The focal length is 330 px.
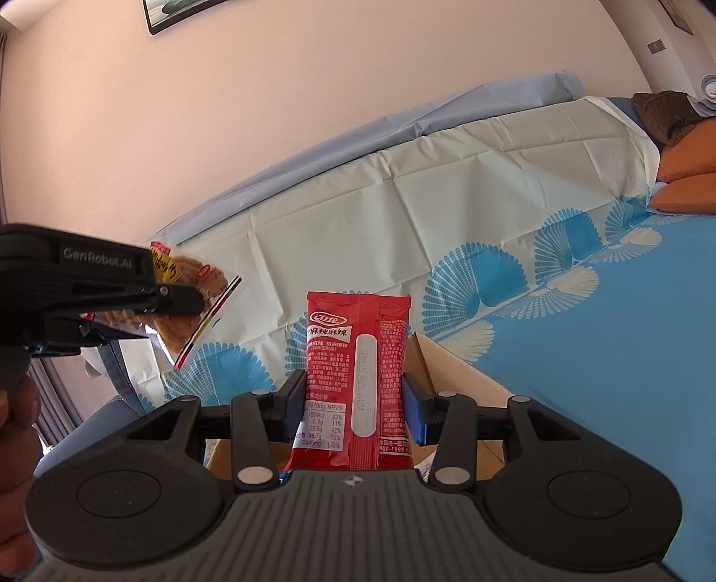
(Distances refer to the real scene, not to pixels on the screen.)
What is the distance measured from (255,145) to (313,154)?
178 millimetres

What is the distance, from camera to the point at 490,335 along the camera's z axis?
58.8 centimetres

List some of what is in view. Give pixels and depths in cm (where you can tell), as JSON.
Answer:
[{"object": "red snack packet", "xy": [358, 372], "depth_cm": 12.9}, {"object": "cardboard box", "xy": [452, 372]}]

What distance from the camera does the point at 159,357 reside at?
627 mm

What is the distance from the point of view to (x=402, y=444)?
0.114 meters

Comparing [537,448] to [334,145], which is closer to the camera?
[537,448]

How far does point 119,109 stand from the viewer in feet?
2.375

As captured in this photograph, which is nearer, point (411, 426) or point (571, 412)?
point (411, 426)

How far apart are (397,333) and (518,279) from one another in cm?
65.9

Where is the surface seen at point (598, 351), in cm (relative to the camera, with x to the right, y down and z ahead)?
(35.0, 7.4, 38.2)

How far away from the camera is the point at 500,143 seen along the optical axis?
2.334ft

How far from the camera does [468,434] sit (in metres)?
0.072

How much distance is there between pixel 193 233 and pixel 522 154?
81.3 centimetres

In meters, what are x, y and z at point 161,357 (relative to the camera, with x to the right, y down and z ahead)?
(-0.415, 0.123, 0.627)

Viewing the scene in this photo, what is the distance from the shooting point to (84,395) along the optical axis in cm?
80.7

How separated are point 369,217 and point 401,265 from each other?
12.1 cm

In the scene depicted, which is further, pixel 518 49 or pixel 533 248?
pixel 518 49

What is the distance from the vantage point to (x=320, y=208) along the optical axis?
2.241 feet
